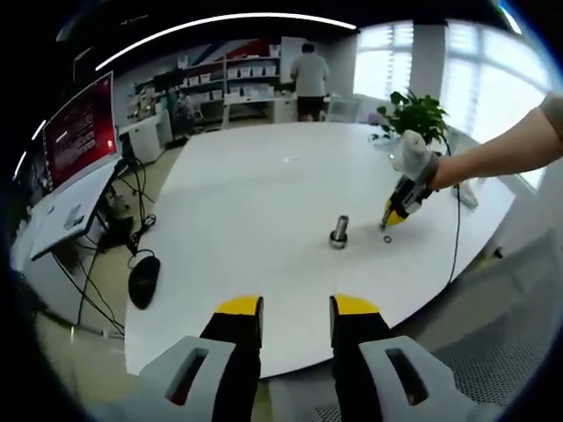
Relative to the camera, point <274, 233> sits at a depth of 0.381 meters.
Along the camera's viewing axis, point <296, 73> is 2.118 meters out.
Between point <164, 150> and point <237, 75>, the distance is 2.690 meters.
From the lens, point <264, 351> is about 0.207 meters away.
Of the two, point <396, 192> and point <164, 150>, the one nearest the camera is point <396, 192>.
